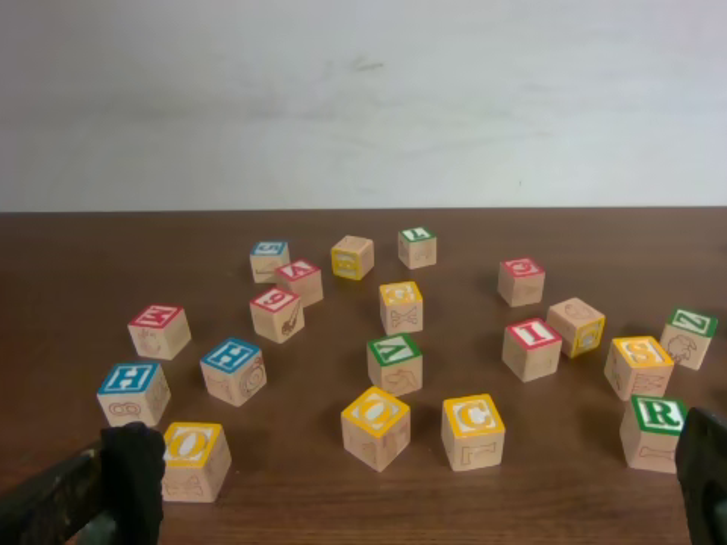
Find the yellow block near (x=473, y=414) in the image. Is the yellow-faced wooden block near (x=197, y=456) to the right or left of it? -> Left.
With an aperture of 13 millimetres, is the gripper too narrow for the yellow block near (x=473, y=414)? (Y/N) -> Y.
